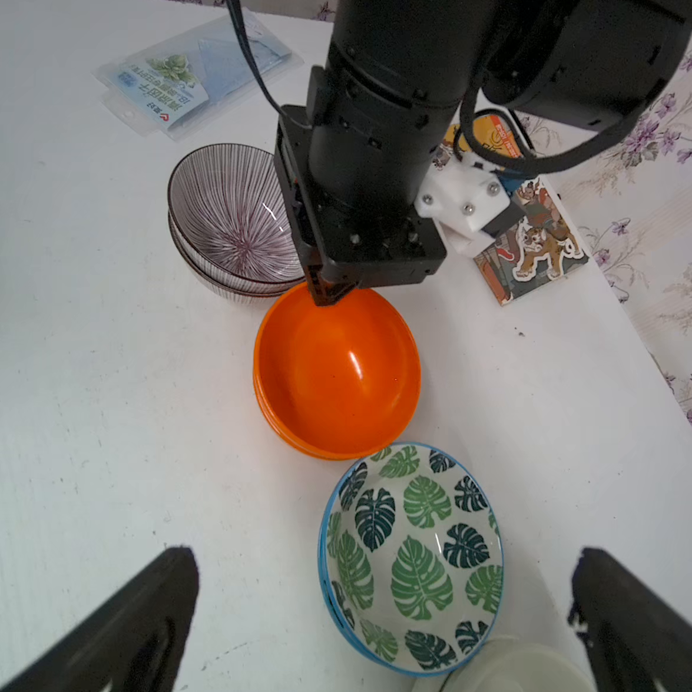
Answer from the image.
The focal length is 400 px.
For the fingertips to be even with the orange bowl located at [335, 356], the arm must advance 21.1 cm.
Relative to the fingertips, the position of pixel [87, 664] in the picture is lower.
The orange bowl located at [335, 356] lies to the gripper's left.
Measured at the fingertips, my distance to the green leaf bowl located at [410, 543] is 21.2 cm.
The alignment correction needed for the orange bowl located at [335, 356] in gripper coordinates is 3.5 cm to the left and 5.9 cm down.
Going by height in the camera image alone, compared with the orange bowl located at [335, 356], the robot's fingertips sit lower.
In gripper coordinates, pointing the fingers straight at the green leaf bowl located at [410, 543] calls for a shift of 2.2 cm to the right and 16.2 cm down.
